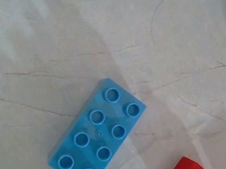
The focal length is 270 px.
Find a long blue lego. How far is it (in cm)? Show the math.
Pixel: (97, 131)
Endpoints: (75, 119), (118, 148)
Size in pixels = √((118 − 75)² + (148 − 119)²) = 52 px
Real size ≈ 3.2 cm
Distance from the camera = focal length × real size ÷ size in pixels = 270 × 3.2 ÷ 52 = 16.6 cm
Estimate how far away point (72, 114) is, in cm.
17.8
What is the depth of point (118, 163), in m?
0.190
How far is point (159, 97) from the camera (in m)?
0.196
